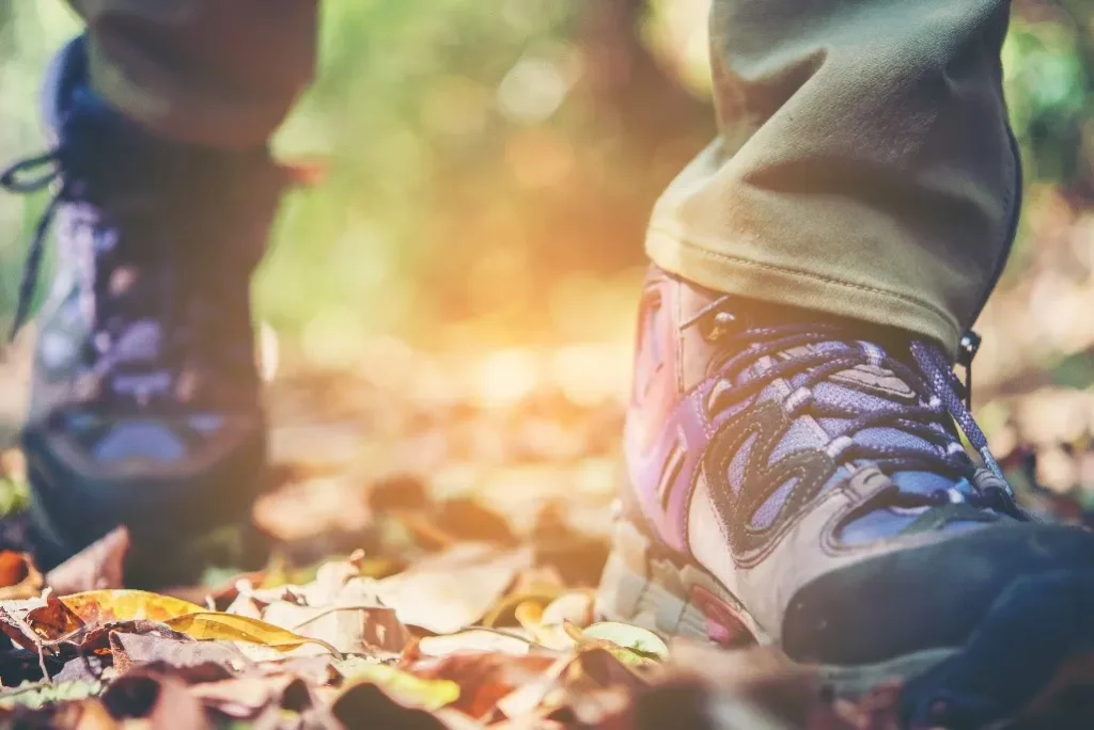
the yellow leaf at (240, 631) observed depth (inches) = 26.4
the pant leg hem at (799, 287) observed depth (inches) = 27.1
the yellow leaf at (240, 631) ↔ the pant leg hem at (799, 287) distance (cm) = 30.3
